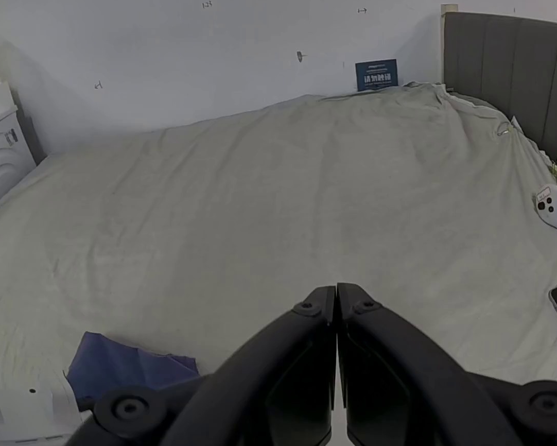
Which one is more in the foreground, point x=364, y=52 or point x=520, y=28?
point x=520, y=28

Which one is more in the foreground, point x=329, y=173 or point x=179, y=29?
point x=329, y=173

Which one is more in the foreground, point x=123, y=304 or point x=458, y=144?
point x=123, y=304

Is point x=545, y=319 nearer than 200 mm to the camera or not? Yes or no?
No

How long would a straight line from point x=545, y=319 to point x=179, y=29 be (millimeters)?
1390

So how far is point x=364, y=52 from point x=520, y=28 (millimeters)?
673

